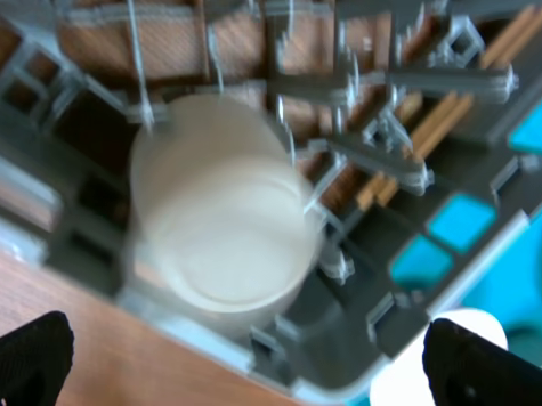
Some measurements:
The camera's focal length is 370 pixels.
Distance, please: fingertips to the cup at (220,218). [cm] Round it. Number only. 5
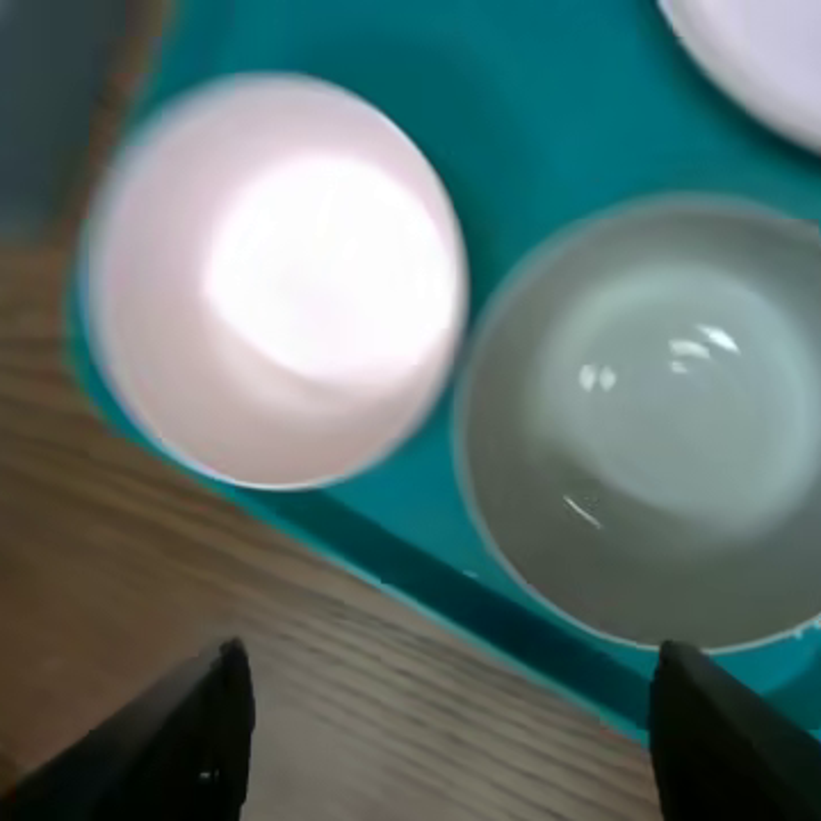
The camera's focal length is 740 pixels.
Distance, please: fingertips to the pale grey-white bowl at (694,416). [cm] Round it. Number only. 16
